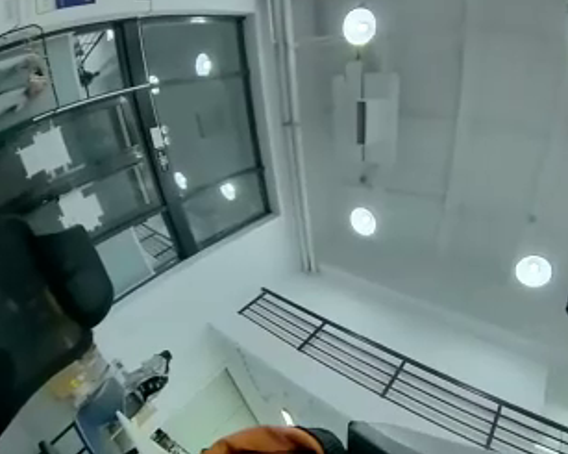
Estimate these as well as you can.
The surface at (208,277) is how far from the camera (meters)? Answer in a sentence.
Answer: The estimated depth of the surface at (208,277) from the camera is 4.73 meters.
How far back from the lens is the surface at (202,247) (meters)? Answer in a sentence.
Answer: Looking through the camera, the surface at (202,247) is about 4.95 meters away.
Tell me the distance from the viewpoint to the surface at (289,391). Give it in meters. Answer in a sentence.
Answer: In this image, the depth of the surface at (289,391) is roughly 3.90 meters.
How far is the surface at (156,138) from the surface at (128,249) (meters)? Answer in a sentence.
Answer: distance from the surface at (156,138) to the surface at (128,249) is roughly 1.59 meters
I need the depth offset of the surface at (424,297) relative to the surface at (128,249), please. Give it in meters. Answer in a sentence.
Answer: Relative to the surface at (128,249), the surface at (424,297) is further back by 0.78 meters.
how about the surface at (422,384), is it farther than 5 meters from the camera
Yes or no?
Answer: No.
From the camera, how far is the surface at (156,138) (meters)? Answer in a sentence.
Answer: The surface at (156,138) sits 3.94 meters from the camera.
